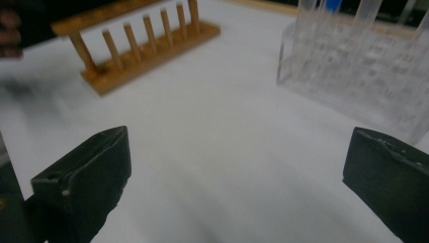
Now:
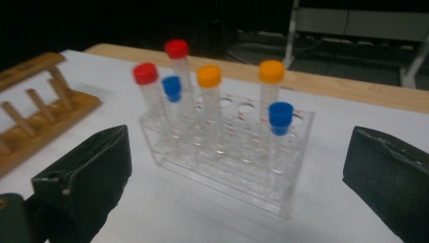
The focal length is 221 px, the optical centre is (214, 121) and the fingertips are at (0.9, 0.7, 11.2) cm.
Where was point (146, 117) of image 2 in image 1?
[289, 29]
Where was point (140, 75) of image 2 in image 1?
out of view
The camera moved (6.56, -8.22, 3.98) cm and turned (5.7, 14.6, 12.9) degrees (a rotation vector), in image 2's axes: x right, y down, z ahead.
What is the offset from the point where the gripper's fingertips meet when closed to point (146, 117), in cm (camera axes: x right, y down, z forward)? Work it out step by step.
Match in image 1: (289, 29)
Lens distortion: small
Without the rotation = (289, 29) rotated by (-5.7, -14.6, -12.9) degrees = (211, 50)
Shift in y = 50 − 117 = -67 px
Pixels from centre = 50 − 121 = -71 px
Depth = (focal length × move down − pixels from centre × move ahead) ÷ shift = (221 × (-8.22) − (-71) × 3.98) ÷ (-67) = (-1816.62 − (-282.58)) ÷ (-67) = -1534.04 ÷ (-67) = 22.9 cm
Right of the camera = (x − centre x) × depth ÷ focal length = (146 − 214) × 22.9 ÷ 221 = -7.0 cm
Down from the camera = (y − centre y) × depth ÷ focal length = (117 − 121) × 22.9 ÷ 221 = -0.4 cm
From the fingertips = (right, down, depth) − fingertips = (-7.0, -0.4, 22.9) − (0.9, 0.7, 11.2) = (-7.9, -1.1, 11.7) cm
Is that point where the fingertips would close? no
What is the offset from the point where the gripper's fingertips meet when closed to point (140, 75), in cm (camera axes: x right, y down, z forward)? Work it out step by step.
Match in image 1: out of view, so can't triangulate
Depth by eye ≈ 17.8 cm
Right of the camera = (x − centre x) × depth ÷ focal length = (140 − 214) × 17.8 ÷ 221 = -6.0 cm
Down from the camera = (y − centre y) × depth ÷ focal length = (75 − 121) × 17.8 ÷ 221 = -3.7 cm
From the fingertips = (right, down, depth) − fingertips = (-6.0, -3.7, 17.8) − (0.9, 0.7, 11.2) = (-6.9, -4.4, 6.6) cm
Is that point where the fingertips would close? no
